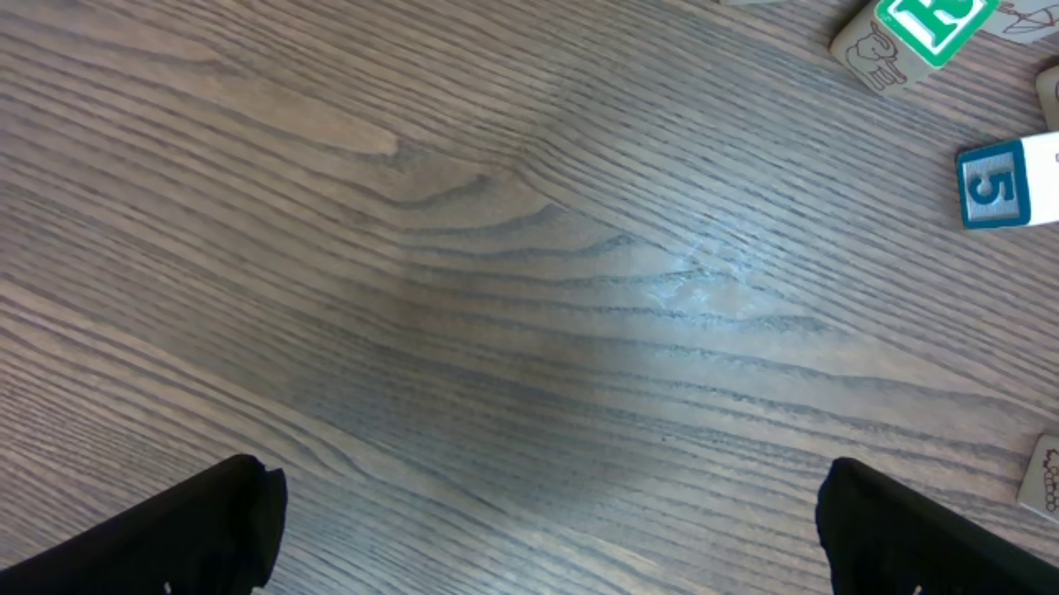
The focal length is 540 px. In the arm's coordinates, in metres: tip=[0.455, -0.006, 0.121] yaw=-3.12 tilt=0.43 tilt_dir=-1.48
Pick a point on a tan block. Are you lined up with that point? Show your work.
Tan block: pixel (869, 50)
Going straight down, the gripper lands at: (540, 373)
Error right in the picture ≈ 0.118 m
Error up in the picture ≈ 0.121 m
Picture right, in the arm's axes = (cos(yaw), sin(yaw)) = (cos(-3.12), sin(-3.12)) = (-1.000, -0.022)
Picture up, in the arm's axes = (-sin(yaw), cos(yaw)) = (0.022, -1.000)
Move = error right × picture right + error up × picture up = 0.118 × (-1.000, -0.022) + 0.121 × (0.022, -1.000) = (-0.115, -0.124) m
Target = tip + move = (0.455, -0.006) + (-0.115, -0.124) = (0.340, -0.130) m
Length of the move = √((-0.115)² + (-0.124)²) = 0.169 m
Lined up (within 0.02 m)? 0.169 ≥ 0.02, so no
